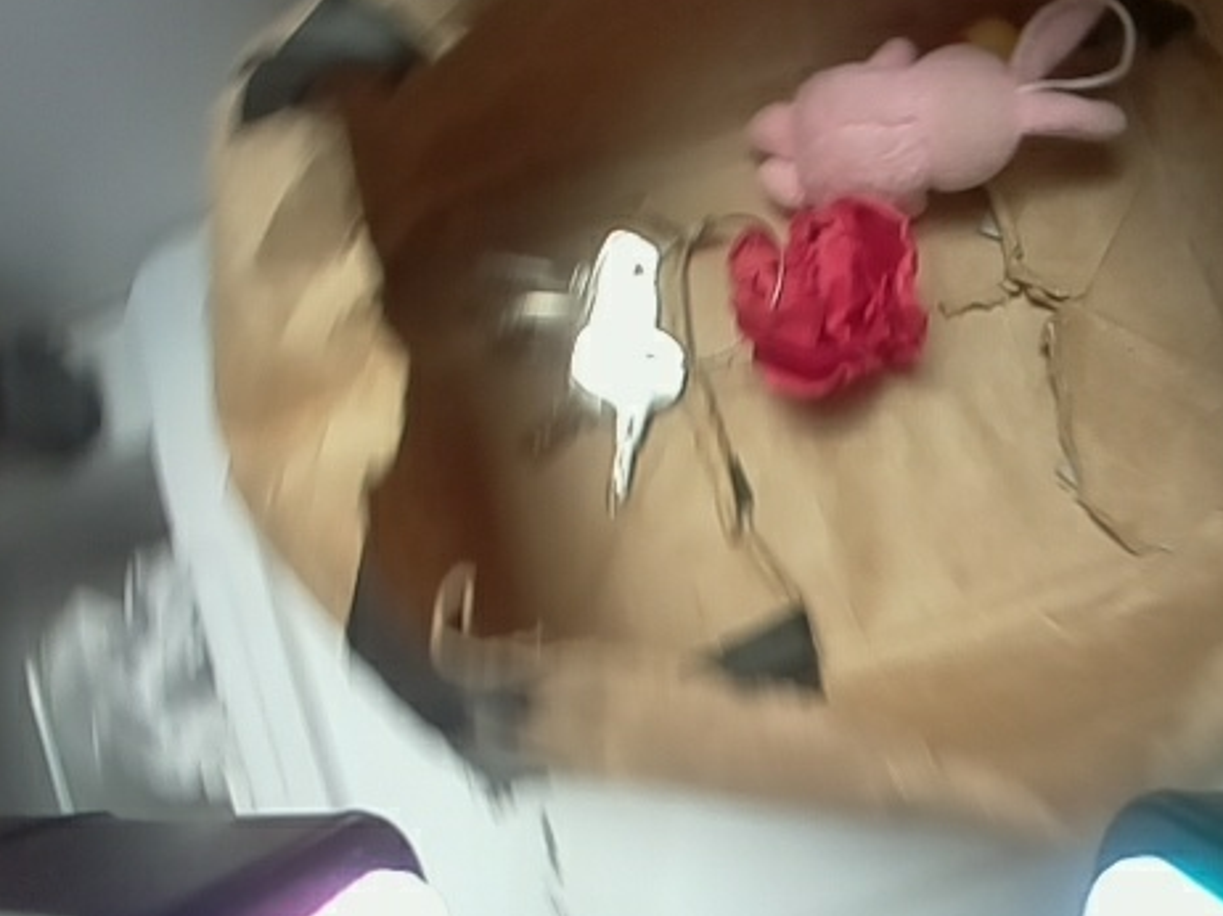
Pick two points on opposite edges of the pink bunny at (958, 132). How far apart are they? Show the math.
Physical size ≈ 3.7 cm
Edge pixels: (928, 54), (978, 183)
Apparent size = √((978 − 928)² + (183 − 54)²) = 138 px
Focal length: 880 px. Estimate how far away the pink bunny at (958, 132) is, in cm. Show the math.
Distance = focal length × physical size ÷ apparent size = 880 × 3.7 ÷ 138 = 23.6 cm
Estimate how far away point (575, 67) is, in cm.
24.4
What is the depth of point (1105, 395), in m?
0.259
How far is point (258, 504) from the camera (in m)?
0.164
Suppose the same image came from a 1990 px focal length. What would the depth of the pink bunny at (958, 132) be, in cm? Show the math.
Distance = focal length × physical size ÷ apparent size = 1990 × 3.7 ÷ 138 = 53.4 cm
